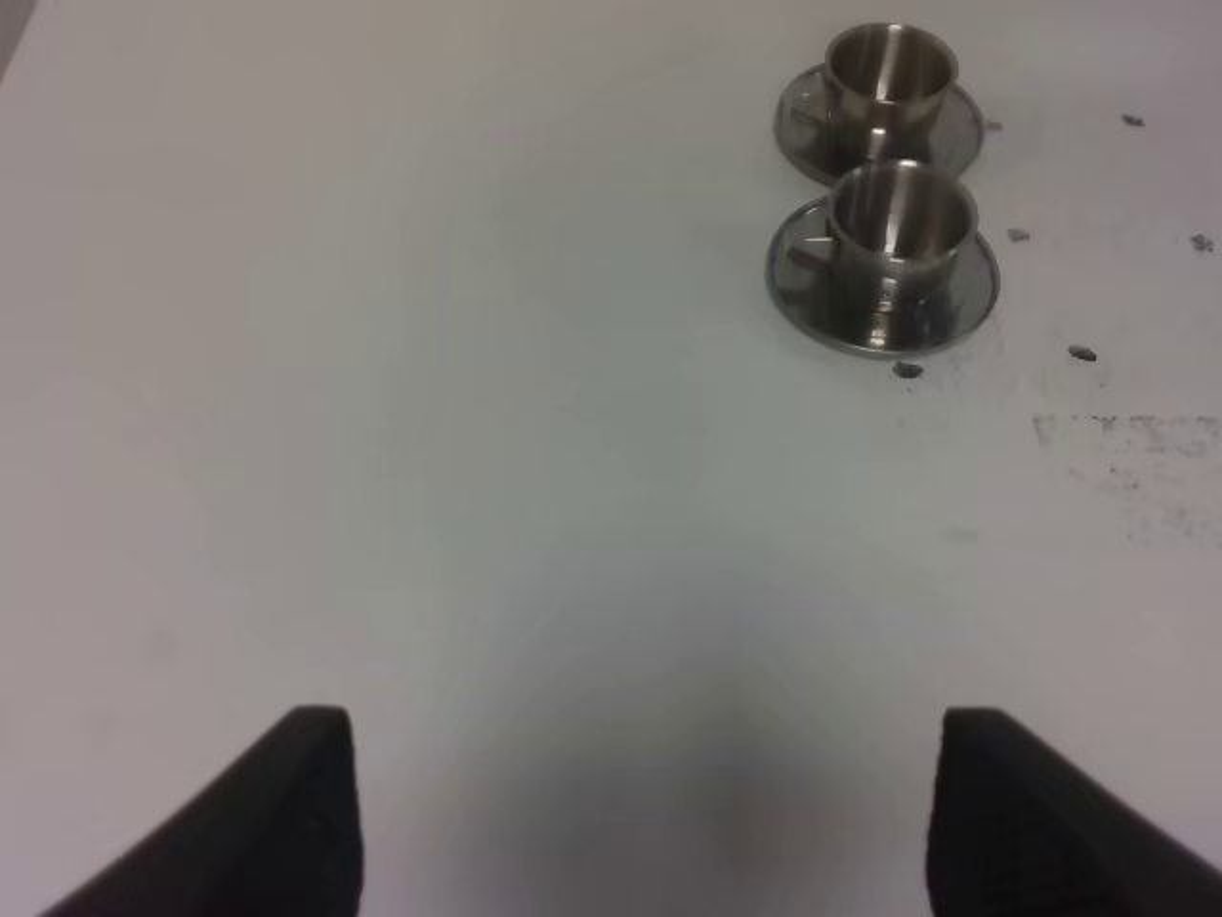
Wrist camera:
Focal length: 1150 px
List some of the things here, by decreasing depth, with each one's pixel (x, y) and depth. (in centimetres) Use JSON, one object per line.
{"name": "stainless steel saucer", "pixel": [957, 136], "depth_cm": 52.1}
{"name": "stainless steel cup", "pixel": [888, 85], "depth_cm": 51.7}
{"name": "stainless steel cup", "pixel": [898, 230], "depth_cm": 46.8}
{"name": "stainless steel saucer", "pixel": [800, 287], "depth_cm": 46.7}

